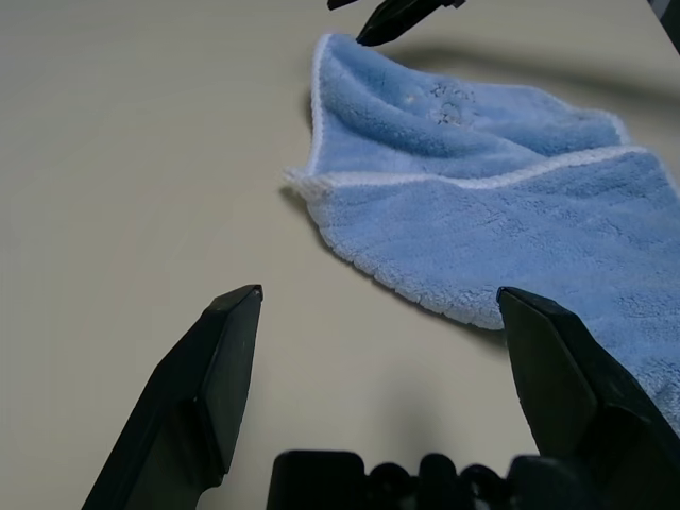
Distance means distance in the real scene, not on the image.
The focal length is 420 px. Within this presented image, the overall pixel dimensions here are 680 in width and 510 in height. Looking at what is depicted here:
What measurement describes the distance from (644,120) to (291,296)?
290mm

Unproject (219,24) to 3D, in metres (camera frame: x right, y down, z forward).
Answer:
(-0.120, -0.236, 0.420)

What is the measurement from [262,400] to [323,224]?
0.300 ft

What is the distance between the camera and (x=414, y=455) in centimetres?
14.3

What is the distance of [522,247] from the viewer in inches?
8.17

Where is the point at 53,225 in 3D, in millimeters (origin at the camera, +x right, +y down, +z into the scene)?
(-148, -17, 217)

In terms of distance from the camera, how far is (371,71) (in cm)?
31.1

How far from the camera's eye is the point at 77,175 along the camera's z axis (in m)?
0.246

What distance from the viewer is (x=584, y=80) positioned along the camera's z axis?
0.344 m

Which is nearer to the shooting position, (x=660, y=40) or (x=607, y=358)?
(x=607, y=358)

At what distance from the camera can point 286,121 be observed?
0.289m

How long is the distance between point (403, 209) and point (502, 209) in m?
0.054

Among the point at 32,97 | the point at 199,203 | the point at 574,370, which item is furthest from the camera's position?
the point at 32,97

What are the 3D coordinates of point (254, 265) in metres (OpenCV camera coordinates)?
(-0.040, 0.003, 0.199)

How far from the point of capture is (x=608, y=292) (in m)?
0.189

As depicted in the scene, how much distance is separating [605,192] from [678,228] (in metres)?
0.039

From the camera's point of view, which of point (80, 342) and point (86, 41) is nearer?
point (80, 342)

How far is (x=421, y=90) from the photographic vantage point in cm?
31.1

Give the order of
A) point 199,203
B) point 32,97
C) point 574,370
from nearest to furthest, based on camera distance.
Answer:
point 574,370 < point 199,203 < point 32,97

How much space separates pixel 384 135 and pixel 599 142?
138 mm

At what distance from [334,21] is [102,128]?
0.264 m

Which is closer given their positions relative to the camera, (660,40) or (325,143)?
(325,143)

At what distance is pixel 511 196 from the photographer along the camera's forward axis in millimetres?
233
